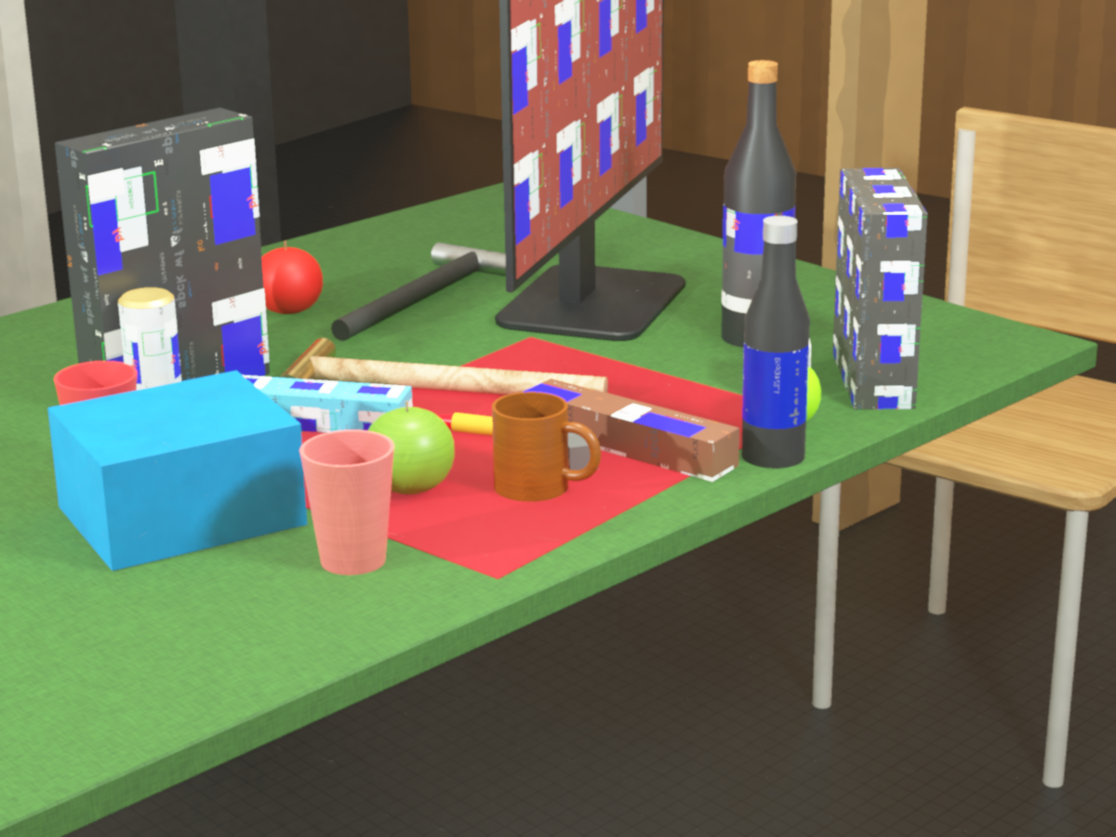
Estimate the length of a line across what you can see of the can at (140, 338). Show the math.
Actual size ≈ 5.2 cm
Opposite edges: (122, 340), (176, 335)
Size in pixels = √((176 − 122)² + (340 − 335)²) = 54 px
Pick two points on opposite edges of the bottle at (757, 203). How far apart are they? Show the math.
Actual size ≈ 7.4 cm
Opposite edges: (723, 203), (794, 204)
Size in pixels = √((794 − 723)² + (204 − 203)²) = 71 px
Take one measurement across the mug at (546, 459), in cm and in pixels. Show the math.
Actual size ≈ 10.1 cm
Opposite edges: (545, 393), (547, 500)
Size in pixels = √((547 − 545)² + (500 − 393)²) = 107 px
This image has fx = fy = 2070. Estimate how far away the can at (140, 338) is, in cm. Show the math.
Distance from the camera = focal length × actual size ÷ size in pixels = 2070 × 5.2 ÷ 54 = 199.3 cm
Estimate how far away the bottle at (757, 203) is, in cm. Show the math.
Distance from the camera = focal length × actual size ÷ size in pixels = 2070 × 7.4 ÷ 71 = 215.7 cm
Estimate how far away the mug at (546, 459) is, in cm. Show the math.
Distance from the camera = focal length × actual size ÷ size in pixels = 2070 × 10.1 ÷ 107 = 195.4 cm
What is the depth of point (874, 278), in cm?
200.8
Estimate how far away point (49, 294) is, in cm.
366.8
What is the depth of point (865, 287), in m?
2.012
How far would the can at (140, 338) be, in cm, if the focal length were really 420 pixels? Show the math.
Distance from the camera = focal length × actual size ÷ size in pixels = 420 × 5.2 ÷ 54 = 40.4 cm
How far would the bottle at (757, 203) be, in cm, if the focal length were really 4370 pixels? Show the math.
Distance from the camera = focal length × actual size ÷ size in pixels = 4370 × 7.4 ÷ 71 = 455.5 cm
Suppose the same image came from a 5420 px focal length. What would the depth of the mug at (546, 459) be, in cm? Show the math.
Distance from the camera = focal length × actual size ÷ size in pixels = 5420 × 10.1 ÷ 107 = 511.6 cm
